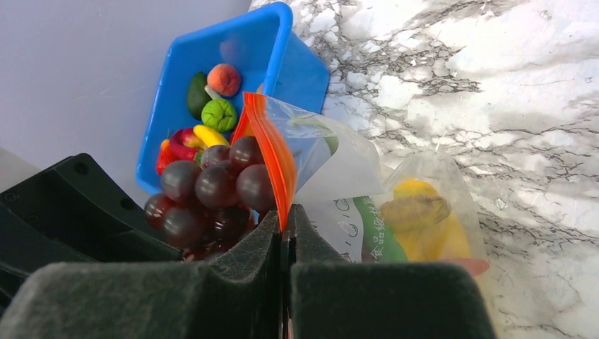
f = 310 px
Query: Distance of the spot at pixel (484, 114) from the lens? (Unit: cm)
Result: 30 cm.
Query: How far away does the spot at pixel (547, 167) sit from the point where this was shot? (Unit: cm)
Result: 26 cm.
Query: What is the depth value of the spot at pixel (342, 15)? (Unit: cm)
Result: 47 cm.
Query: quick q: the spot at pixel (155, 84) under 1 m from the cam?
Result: Yes.
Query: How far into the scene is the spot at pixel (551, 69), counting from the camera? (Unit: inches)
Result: 11 in.
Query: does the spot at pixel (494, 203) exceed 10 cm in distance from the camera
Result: Yes.
